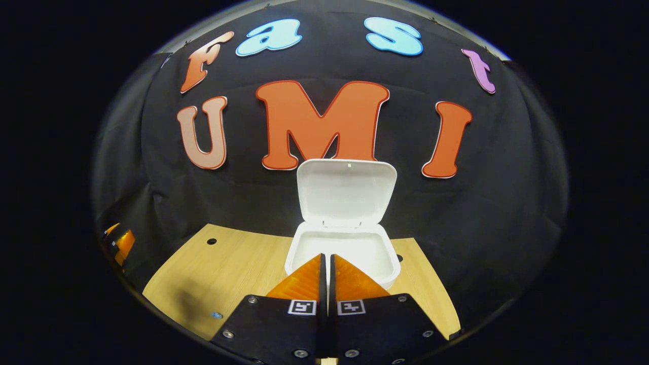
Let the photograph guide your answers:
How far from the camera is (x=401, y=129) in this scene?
399 mm

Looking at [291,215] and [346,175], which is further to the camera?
[291,215]

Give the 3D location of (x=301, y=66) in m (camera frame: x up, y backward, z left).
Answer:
(0.365, -0.318, 0.065)

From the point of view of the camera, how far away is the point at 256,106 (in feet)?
1.24

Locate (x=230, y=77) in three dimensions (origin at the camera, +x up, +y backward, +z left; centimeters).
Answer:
(38.0, -32.2, 29.3)

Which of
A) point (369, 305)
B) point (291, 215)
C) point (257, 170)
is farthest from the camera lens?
point (291, 215)

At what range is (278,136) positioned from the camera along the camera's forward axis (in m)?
0.42

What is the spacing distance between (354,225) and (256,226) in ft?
1.54

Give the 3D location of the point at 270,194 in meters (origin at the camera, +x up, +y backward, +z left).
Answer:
(-0.031, -0.543, 0.192)

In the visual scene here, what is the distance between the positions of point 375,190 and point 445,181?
35.2 centimetres

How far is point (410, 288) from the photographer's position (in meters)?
0.40

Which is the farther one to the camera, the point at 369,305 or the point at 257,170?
the point at 257,170

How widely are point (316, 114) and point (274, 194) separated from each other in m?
0.33

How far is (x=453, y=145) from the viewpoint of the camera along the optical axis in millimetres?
397

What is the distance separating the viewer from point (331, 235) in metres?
0.38

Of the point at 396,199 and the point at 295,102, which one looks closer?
the point at 295,102

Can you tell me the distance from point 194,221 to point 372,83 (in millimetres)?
972

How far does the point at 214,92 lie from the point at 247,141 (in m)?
0.24

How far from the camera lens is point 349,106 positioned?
14.72 inches

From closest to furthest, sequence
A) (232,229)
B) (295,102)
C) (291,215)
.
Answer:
(295,102) < (291,215) < (232,229)

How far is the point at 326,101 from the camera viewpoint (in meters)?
0.37

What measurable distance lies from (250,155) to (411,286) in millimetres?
738

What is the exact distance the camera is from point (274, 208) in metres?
0.58
